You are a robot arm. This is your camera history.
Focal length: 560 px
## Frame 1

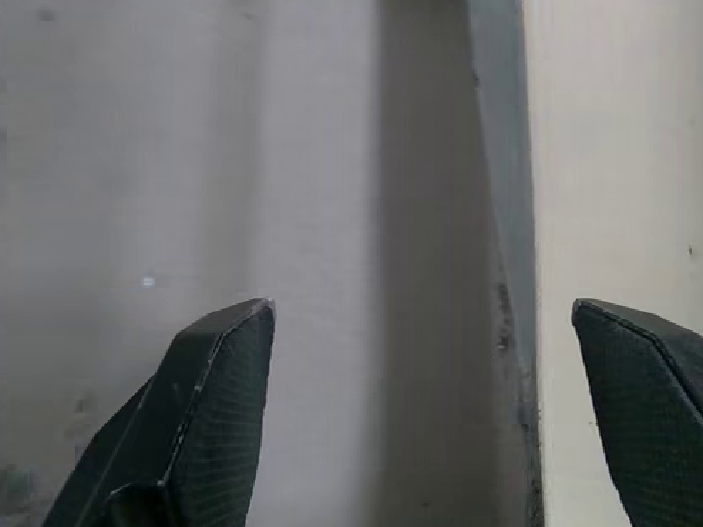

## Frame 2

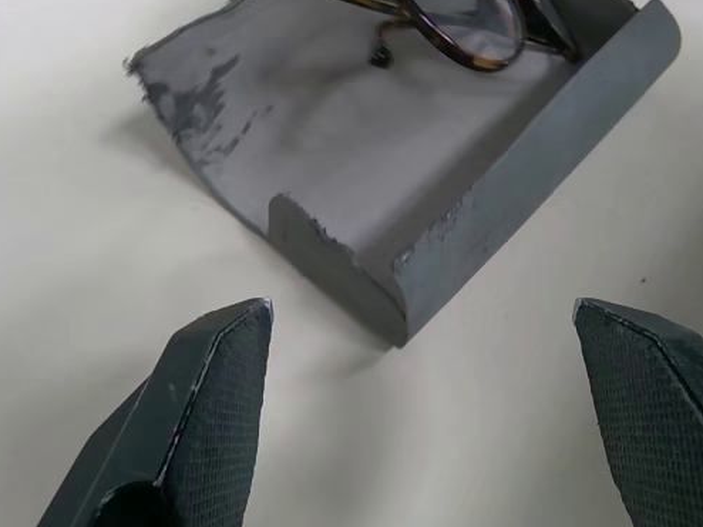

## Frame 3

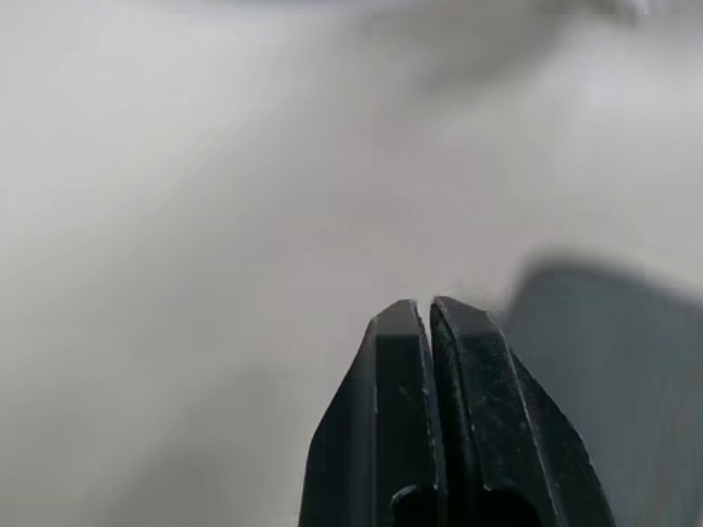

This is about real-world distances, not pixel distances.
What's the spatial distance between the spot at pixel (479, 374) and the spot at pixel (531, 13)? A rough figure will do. Close to 27 centimeters.
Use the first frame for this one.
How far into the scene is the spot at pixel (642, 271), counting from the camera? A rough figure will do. Somewhere near 13 centimeters.
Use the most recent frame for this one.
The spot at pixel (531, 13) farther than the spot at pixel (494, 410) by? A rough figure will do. My estimate is 22 centimeters.
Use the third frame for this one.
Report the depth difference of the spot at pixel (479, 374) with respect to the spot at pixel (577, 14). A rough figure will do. Estimated -22 centimeters.
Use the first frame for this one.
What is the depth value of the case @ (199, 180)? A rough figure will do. Roughly 14 centimeters from the viewpoint.
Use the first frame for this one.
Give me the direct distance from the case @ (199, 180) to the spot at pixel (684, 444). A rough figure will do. Best guess: 11 centimeters.
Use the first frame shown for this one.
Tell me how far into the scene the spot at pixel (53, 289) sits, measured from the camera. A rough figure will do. About 13 centimeters from the camera.
